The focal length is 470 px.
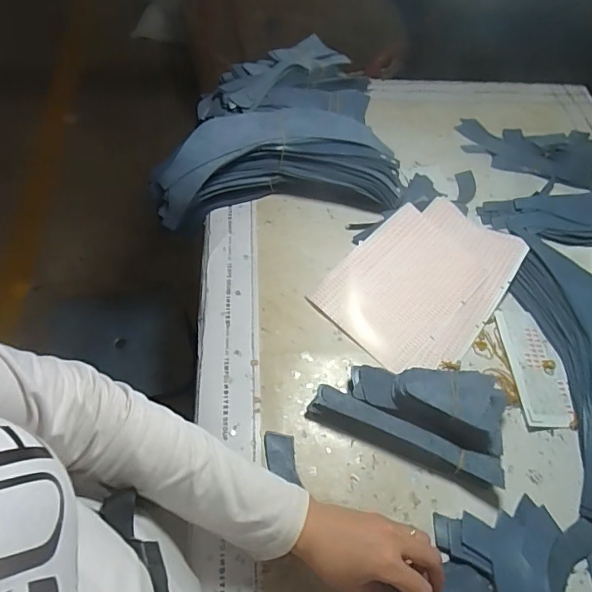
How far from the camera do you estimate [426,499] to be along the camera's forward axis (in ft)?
1.59

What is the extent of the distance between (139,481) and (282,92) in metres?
0.54

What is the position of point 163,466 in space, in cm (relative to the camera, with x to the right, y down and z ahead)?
(-10.4, 13.4, 38.5)

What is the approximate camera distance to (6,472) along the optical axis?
0.21m

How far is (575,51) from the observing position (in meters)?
1.57

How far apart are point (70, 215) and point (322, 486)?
5.717ft

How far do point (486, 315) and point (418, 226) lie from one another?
14.8 cm

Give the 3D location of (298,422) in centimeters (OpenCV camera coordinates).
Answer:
(0.3, 13.7, 52.2)

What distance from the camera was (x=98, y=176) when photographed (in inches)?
71.17

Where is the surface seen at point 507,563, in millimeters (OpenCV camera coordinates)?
(200, 250, 449)

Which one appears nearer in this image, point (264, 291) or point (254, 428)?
point (254, 428)

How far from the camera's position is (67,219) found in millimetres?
1881

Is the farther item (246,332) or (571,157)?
(571,157)

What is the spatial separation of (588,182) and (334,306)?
0.48m

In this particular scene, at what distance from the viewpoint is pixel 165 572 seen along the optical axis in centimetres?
35.9

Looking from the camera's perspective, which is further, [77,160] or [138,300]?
[77,160]

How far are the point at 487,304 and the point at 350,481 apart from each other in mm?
283

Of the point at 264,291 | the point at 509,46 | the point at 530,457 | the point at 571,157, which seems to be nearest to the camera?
the point at 530,457

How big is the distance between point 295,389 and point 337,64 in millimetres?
502

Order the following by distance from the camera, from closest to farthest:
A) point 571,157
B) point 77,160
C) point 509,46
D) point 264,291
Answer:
point 264,291 → point 571,157 → point 509,46 → point 77,160

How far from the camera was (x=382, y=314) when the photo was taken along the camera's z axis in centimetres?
58.3

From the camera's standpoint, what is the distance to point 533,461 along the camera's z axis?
50.7cm

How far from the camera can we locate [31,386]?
0.31 m
